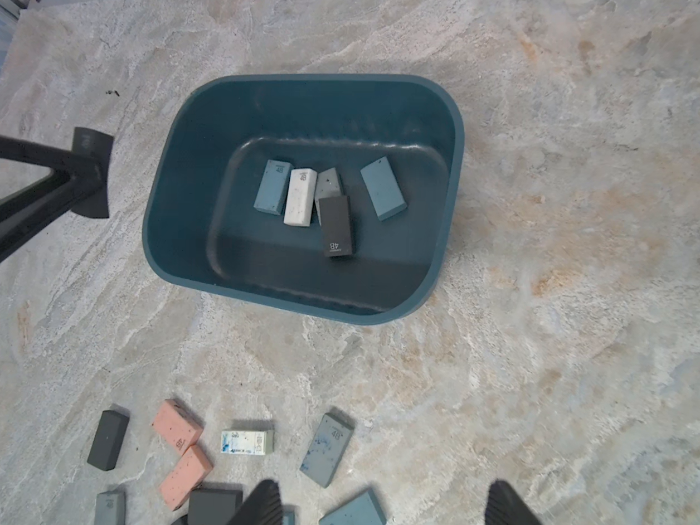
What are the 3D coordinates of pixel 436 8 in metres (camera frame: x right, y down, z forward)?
(0.081, -0.213, 0.349)

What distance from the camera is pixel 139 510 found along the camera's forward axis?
0.335m

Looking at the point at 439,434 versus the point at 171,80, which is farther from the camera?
the point at 171,80

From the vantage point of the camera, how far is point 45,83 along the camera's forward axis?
539 millimetres

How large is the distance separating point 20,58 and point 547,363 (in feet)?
2.429

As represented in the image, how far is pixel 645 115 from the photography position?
10.25 inches

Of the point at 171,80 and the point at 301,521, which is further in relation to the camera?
the point at 171,80

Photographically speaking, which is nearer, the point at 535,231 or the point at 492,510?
the point at 492,510

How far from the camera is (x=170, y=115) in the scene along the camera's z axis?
0.440 meters

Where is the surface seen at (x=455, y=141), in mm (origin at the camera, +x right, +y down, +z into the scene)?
(68, -71, 238)

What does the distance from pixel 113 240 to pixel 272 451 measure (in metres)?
0.275

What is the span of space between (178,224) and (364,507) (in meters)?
0.262

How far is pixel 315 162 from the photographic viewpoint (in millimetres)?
351

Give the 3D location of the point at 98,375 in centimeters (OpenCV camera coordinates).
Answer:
(-24.3, 10.5, 38.9)

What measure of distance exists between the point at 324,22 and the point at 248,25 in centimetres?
9.2

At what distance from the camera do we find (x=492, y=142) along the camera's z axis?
0.976ft

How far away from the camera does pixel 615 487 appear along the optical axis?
0.212 meters

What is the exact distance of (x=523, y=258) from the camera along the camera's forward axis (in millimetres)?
267

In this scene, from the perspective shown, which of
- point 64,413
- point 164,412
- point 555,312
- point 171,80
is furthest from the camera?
point 171,80

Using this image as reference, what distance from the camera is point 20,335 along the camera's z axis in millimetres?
444

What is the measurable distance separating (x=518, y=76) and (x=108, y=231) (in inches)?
16.86

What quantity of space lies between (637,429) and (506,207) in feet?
0.541

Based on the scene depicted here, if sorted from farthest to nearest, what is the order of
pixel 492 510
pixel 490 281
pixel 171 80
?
1. pixel 171 80
2. pixel 490 281
3. pixel 492 510
